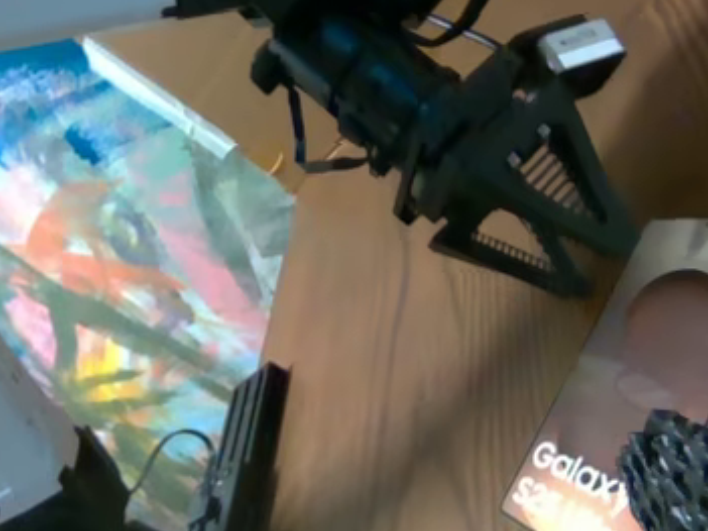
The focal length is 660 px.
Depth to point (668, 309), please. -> 303 millimetres
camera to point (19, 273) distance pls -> 1102 millimetres
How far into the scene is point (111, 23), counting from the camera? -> 297 millimetres
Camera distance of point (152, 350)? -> 1187 millimetres
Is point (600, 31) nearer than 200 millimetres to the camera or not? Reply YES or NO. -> NO
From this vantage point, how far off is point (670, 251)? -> 321 millimetres
